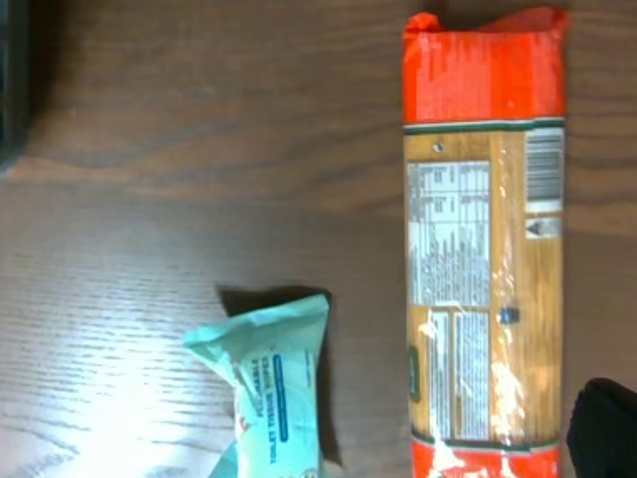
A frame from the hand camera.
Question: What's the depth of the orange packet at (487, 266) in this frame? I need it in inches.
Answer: 11.8

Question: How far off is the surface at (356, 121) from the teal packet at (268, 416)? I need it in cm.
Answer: 17.7

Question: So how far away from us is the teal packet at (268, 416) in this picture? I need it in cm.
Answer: 30.3

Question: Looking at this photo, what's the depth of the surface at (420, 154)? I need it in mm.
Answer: 299

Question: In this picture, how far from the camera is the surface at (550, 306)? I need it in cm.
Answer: 30.6

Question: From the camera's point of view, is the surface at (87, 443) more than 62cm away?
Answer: No

